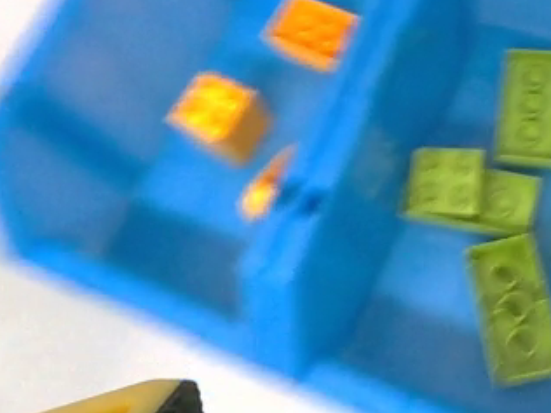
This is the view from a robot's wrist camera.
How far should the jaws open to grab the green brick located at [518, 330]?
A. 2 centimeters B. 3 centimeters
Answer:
B
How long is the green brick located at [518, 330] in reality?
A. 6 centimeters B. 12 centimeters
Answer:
A
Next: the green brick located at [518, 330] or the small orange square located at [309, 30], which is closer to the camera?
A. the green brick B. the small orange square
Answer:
A
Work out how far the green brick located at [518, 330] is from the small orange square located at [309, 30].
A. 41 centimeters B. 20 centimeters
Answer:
B
